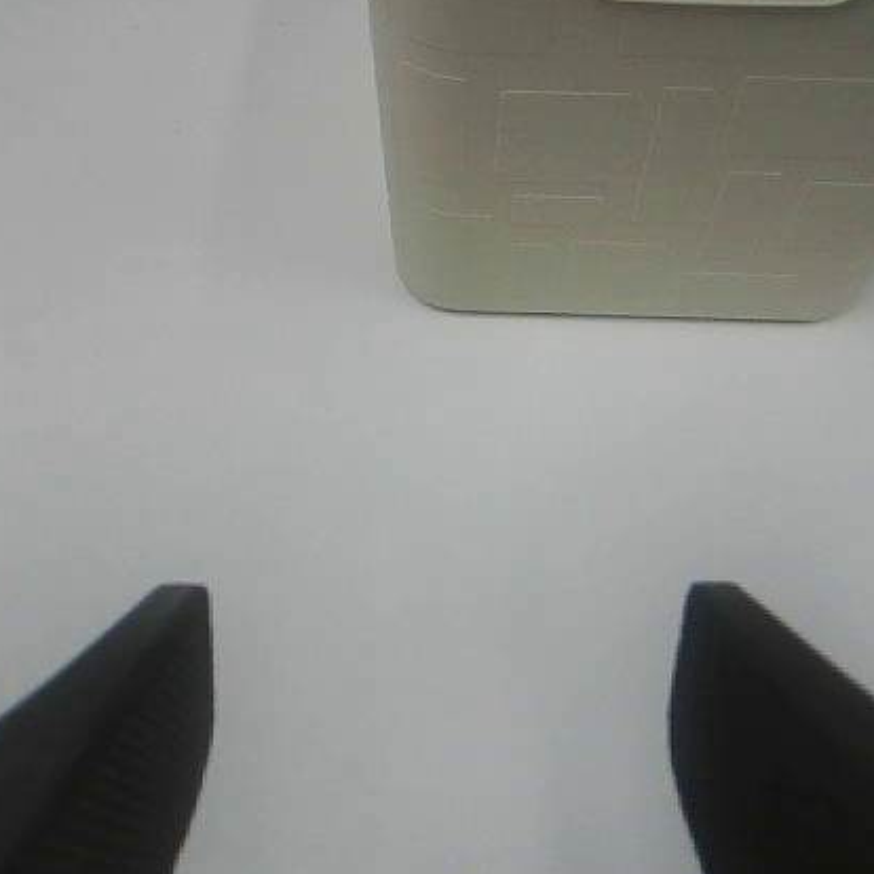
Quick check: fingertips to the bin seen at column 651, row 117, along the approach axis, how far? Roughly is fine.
Along the gripper's pointing direction, the bin lies ahead of the fingertips by 298 mm.
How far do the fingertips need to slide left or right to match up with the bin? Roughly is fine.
The side offset from the fingertips to the bin works out to 83 mm right.
